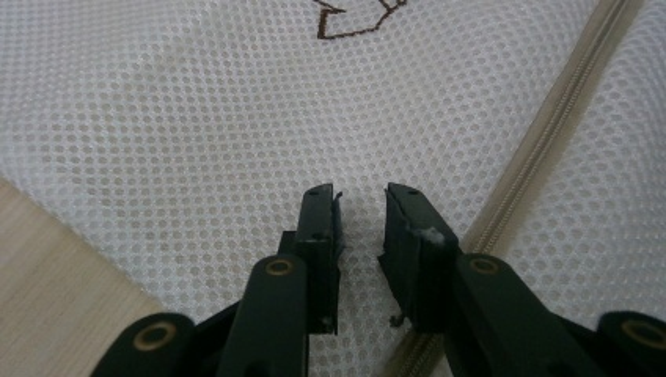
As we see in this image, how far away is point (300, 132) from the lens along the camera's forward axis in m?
0.152

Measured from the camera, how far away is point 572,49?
0.470ft

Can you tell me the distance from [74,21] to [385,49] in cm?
14.8

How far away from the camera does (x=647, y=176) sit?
0.125 metres

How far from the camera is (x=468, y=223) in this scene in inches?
4.50

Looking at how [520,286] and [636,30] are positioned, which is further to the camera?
[636,30]

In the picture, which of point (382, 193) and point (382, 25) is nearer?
point (382, 193)

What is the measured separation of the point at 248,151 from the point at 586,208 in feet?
0.434

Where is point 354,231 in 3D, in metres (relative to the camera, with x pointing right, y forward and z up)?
(0.007, 0.110, -0.014)

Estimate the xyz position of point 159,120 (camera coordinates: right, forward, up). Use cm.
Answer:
(-7.4, 14.5, 2.9)

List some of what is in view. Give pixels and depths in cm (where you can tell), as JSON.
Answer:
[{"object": "zipper", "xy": [550, 134], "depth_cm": 13.4}, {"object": "mesh", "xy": [236, 118]}]

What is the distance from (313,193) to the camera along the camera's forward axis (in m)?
0.096

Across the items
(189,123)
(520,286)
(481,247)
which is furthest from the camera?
(189,123)

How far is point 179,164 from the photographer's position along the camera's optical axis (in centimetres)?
14.2

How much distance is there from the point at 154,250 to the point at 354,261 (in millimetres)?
69

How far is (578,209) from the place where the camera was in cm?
12.3

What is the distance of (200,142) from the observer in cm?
14.6
